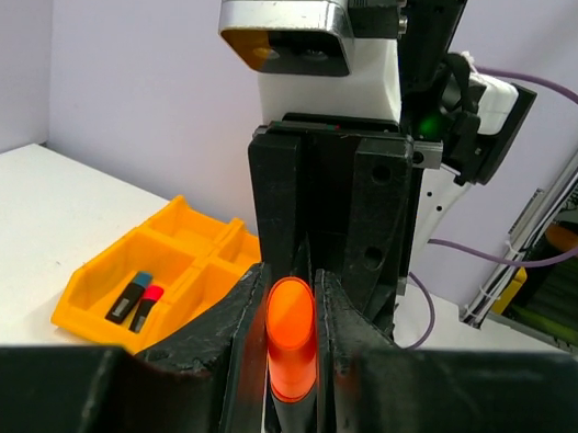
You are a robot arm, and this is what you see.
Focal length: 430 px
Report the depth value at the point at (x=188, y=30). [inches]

Roughly 31.9 inches.

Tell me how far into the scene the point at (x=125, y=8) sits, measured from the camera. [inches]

That's 32.4 inches.

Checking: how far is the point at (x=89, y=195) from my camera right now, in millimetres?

About 848 millimetres.

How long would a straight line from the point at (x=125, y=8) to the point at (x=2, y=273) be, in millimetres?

That's roughly 520 millimetres.

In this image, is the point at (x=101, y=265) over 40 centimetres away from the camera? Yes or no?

yes

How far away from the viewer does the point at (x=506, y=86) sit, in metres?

It's roughly 0.435 metres from the lens.

